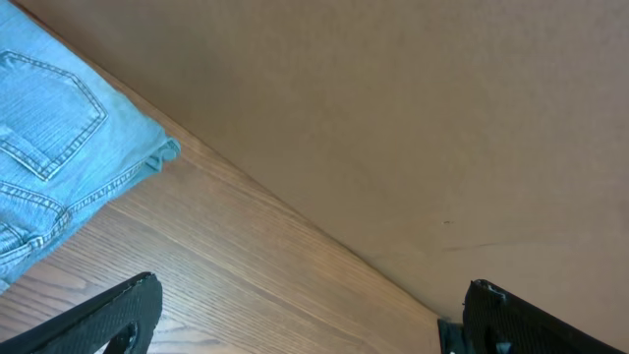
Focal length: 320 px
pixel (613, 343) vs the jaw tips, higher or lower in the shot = lower
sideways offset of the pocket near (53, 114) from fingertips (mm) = 295 to the left
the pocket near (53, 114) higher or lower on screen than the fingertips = higher
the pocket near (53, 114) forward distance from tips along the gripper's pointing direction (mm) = 278
